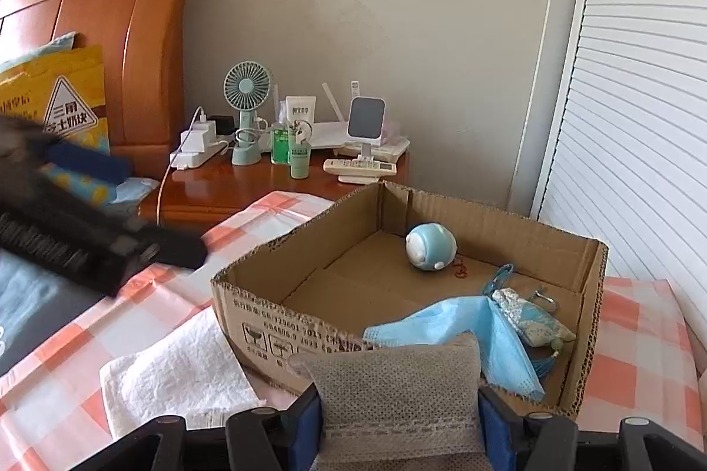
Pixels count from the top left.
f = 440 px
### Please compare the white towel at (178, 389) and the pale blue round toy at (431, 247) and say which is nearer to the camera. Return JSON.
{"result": "white towel"}

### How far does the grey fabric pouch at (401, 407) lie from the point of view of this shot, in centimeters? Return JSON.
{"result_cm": 13.4}

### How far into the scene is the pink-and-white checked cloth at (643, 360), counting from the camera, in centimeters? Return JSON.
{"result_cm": 36.6}

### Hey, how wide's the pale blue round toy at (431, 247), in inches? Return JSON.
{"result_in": 1.9}

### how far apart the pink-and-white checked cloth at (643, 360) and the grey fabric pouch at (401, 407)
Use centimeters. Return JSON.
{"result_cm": 32.3}

